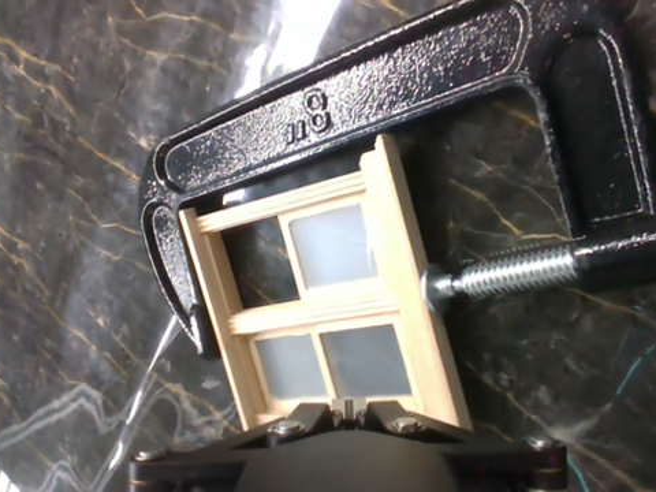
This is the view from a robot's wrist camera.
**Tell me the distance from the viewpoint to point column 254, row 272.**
Point column 254, row 272 sits about 37.0 cm away.

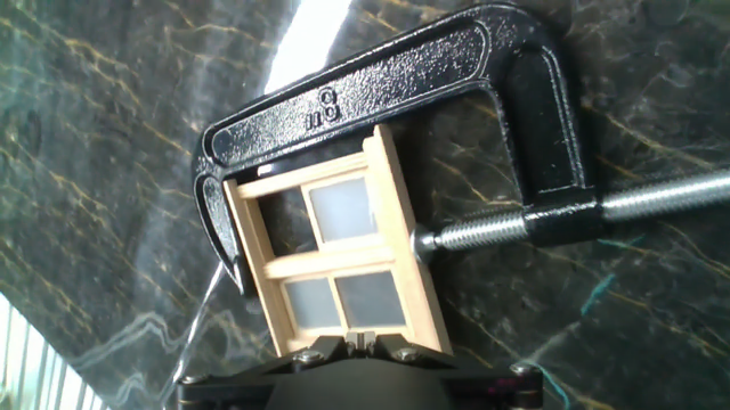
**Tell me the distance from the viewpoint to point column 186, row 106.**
Point column 186, row 106 sits about 41.5 cm away.

